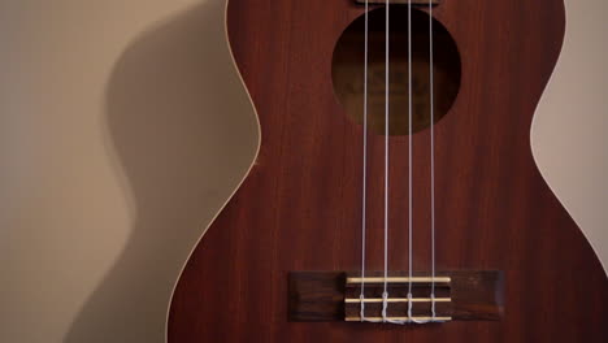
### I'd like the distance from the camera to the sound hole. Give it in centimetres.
~38.9 cm

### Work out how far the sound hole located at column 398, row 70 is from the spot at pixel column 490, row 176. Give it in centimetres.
~8.5 cm

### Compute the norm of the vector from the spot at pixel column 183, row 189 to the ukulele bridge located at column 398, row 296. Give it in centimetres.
~14.3 cm

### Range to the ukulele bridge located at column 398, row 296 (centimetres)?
~32.7 cm

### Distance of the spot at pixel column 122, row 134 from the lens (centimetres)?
~40.5 cm

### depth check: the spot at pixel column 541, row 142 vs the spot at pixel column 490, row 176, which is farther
the spot at pixel column 541, row 142

